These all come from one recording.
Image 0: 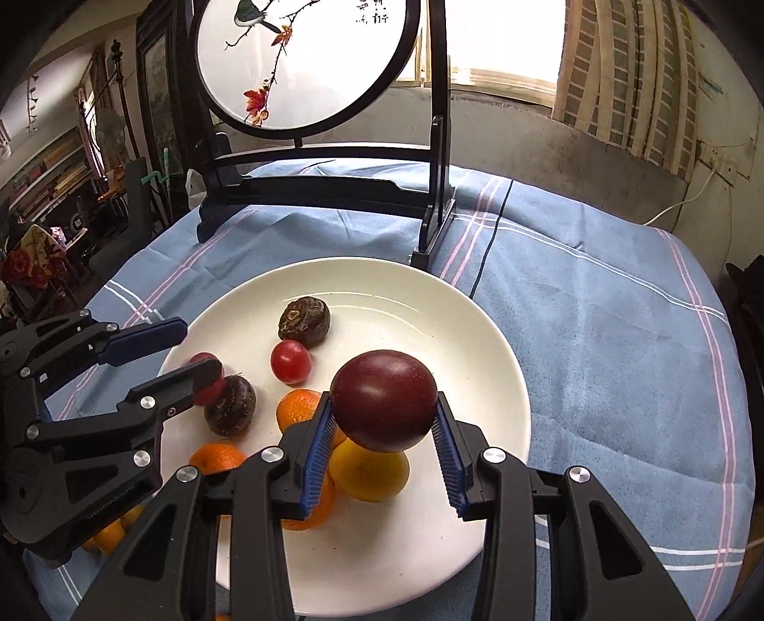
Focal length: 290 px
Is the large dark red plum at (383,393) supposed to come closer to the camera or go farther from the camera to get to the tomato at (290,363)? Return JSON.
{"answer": "farther"}
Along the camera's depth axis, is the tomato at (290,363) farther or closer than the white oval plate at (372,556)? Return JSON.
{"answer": "farther"}
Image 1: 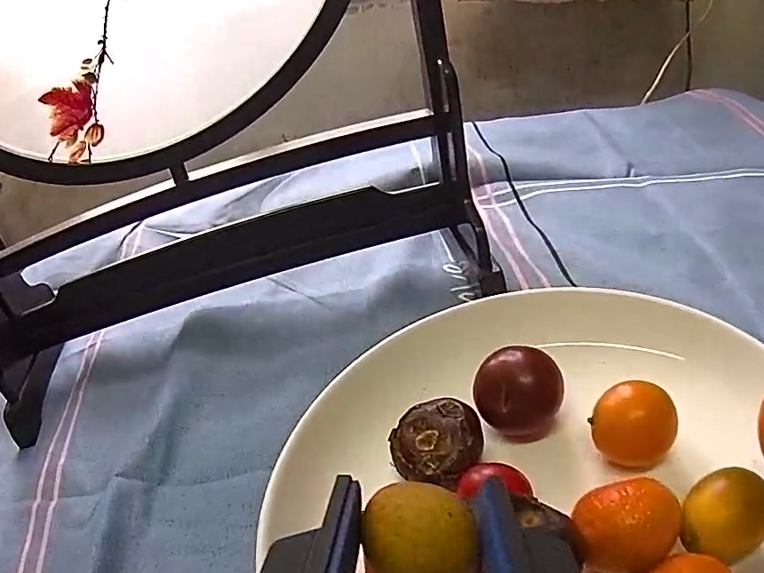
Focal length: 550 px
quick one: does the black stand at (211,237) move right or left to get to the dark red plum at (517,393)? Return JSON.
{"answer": "right"}
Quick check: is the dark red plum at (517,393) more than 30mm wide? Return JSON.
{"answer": true}
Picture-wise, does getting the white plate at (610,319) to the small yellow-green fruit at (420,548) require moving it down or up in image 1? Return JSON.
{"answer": "down"}
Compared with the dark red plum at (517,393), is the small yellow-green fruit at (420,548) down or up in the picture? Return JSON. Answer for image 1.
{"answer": "down"}
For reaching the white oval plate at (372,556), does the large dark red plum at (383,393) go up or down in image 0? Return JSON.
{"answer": "down"}
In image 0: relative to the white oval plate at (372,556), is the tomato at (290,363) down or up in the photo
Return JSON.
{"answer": "up"}
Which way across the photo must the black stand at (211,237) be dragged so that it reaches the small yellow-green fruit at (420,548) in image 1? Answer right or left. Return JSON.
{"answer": "right"}
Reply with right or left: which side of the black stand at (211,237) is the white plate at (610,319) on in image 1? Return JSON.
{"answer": "right"}
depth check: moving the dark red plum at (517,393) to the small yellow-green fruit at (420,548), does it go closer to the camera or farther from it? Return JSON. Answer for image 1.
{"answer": "closer"}
